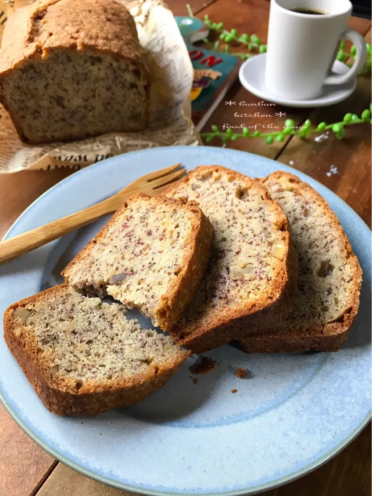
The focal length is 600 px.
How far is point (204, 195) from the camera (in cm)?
52.8
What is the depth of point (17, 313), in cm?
45.3
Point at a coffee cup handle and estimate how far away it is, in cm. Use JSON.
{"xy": [357, 61], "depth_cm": 60.1}
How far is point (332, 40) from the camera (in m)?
0.561
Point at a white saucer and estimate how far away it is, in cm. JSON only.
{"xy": [260, 89], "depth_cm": 61.4}
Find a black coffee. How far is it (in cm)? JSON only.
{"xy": [309, 11], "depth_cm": 57.8}
